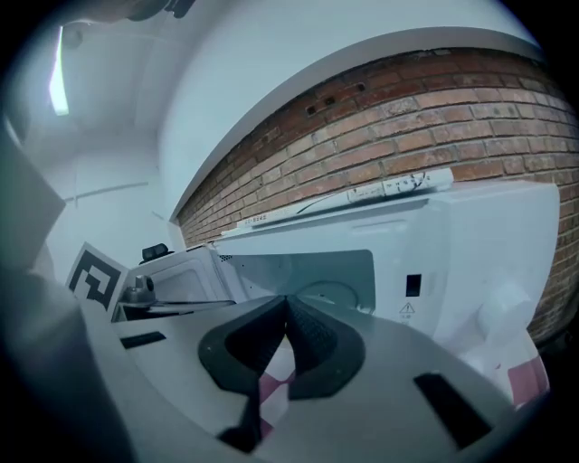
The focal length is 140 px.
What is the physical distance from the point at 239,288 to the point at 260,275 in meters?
0.077

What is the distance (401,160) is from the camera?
1.028ft

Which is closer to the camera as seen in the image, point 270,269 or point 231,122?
point 270,269

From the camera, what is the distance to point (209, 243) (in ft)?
0.854

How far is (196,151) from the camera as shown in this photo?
68.3 cm

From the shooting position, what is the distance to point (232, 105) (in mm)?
436

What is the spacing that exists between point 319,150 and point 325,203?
418 mm

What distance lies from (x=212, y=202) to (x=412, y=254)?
1152mm

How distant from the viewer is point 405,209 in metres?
0.078

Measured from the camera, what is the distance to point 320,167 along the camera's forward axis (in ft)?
1.510

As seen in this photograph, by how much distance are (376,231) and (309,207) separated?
6.5cm

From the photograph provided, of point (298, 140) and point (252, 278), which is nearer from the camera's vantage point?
point (252, 278)

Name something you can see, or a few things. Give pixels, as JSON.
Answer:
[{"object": "open microwave", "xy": [479, 243]}]

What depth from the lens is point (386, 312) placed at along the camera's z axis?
0.327ft

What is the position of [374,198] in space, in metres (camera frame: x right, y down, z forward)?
(0.067, -0.023, 0.097)

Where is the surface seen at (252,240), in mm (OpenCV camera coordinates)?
(-50, 18, 178)

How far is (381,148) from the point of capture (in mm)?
336

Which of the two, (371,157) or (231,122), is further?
(231,122)
